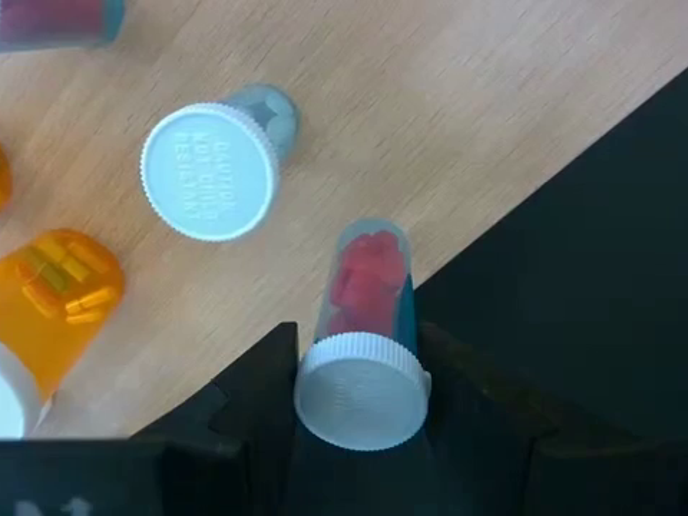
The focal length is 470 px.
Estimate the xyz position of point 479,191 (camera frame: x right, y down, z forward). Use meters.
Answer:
(0.043, -0.021, 0.152)

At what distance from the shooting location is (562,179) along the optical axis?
6.13 inches

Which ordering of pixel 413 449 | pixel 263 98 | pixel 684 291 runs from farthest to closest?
pixel 413 449 > pixel 684 291 > pixel 263 98

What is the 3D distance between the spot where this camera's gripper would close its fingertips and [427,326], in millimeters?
17

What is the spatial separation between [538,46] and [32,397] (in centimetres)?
16.4

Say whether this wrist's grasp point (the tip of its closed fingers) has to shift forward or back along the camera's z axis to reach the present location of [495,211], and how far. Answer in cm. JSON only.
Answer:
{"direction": "forward", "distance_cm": 4.5}

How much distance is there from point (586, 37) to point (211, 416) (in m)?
0.137

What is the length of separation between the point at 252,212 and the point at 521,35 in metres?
0.095

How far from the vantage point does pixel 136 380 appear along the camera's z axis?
0.620ft

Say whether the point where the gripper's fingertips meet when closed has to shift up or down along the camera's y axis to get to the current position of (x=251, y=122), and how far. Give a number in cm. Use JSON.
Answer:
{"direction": "up", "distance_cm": 4.5}

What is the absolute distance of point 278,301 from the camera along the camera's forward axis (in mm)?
171

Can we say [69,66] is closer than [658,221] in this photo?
Yes

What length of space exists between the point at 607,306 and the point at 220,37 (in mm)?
176

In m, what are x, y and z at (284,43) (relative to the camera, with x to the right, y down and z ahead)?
(-0.017, -0.061, 0.132)

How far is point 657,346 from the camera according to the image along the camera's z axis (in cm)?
20.6

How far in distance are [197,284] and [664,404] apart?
216 millimetres

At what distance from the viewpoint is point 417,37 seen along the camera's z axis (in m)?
0.131

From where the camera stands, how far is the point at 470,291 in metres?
0.185

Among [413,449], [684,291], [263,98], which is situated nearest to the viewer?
[263,98]

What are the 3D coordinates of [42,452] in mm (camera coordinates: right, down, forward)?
(-23, 15, 34)

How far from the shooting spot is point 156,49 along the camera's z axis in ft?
0.434

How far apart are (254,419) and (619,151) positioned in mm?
140

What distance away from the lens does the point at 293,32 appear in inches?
5.14

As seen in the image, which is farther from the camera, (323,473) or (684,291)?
(323,473)

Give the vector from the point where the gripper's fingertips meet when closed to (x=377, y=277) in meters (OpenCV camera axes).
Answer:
(0.005, -0.015, 0.004)

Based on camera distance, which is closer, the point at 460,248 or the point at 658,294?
the point at 460,248

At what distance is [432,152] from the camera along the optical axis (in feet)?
0.479
